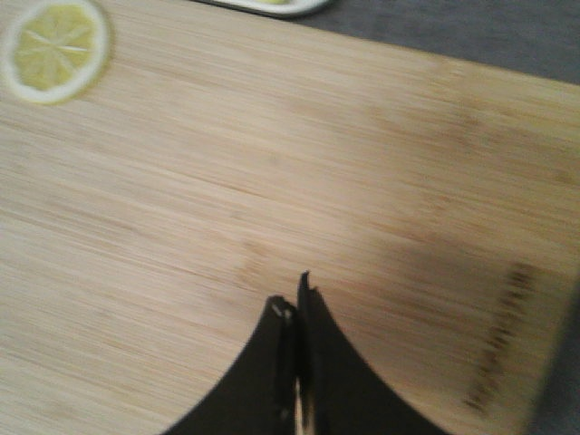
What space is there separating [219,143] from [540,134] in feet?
0.480

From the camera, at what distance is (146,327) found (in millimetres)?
216

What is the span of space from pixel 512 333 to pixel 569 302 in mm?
28

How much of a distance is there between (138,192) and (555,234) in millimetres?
193

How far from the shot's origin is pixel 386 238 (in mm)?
205

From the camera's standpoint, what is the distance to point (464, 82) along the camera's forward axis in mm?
204

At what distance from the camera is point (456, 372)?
197mm

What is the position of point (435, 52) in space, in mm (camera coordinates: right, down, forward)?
(73, -76, 221)

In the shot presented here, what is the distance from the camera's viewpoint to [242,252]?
213 millimetres

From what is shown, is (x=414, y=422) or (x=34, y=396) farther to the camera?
(x=34, y=396)

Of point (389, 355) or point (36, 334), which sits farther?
point (36, 334)

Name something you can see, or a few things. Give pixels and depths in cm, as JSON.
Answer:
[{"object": "cutting board", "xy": [273, 180], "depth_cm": 21.3}]

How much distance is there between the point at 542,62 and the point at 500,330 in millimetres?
128

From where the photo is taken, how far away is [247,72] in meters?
0.218

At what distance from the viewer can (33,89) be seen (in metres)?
0.227

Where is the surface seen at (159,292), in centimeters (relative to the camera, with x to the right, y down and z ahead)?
(-6.2, 4.1, 21.6)

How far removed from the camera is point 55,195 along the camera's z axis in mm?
226

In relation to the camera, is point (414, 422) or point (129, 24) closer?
point (414, 422)
